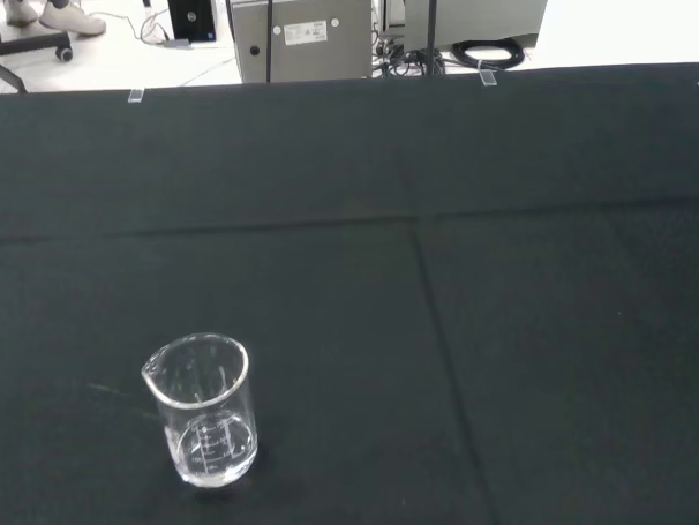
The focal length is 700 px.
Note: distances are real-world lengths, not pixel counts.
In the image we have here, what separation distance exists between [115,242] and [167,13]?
7.935ft

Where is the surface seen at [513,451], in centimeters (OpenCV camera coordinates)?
(12.7, 14.6, 54.6)

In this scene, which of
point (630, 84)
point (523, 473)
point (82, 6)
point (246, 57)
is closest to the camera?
point (523, 473)

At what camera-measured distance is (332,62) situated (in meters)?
2.133

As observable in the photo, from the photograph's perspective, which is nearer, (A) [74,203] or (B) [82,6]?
(A) [74,203]

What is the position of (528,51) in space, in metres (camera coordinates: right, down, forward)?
(0.610, -0.720, 2.421)

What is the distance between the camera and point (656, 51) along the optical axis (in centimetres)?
214.5

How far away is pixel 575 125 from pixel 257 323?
0.517 meters

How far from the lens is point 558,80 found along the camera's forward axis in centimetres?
101.6

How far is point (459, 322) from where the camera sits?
65.2cm

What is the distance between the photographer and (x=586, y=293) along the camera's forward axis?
0.679 m

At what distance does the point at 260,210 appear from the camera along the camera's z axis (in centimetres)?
78.9

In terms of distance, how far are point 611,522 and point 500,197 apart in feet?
1.295

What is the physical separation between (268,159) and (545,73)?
0.443m

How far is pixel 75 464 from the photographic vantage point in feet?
1.784

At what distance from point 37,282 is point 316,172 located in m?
0.331

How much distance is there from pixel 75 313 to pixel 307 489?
0.296 m

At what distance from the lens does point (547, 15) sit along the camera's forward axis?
227.1 centimetres

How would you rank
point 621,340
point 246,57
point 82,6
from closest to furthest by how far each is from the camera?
1. point 621,340
2. point 246,57
3. point 82,6

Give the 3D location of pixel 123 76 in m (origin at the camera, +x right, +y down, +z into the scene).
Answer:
(-0.789, -0.652, 2.485)

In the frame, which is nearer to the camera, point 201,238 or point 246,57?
point 201,238

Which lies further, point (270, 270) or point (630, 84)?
point (630, 84)

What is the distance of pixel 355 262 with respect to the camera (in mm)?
720
